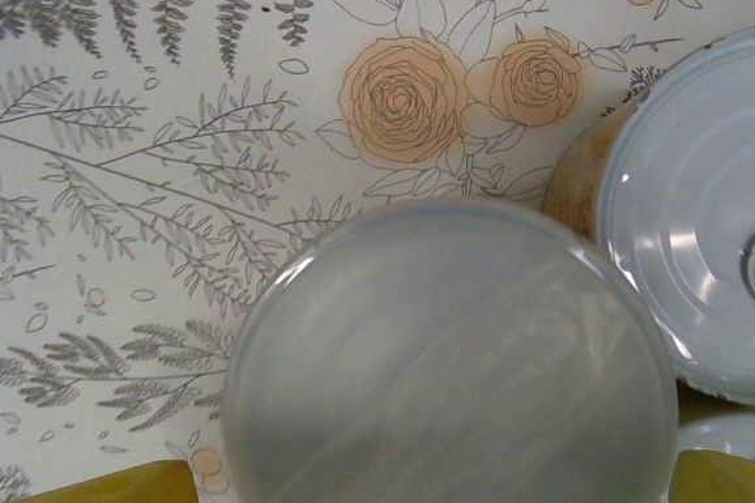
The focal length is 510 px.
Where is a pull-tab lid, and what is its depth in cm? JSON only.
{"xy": [719, 201], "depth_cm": 10.0}
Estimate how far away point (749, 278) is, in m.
0.102
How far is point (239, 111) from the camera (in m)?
0.161
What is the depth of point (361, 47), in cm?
15.7
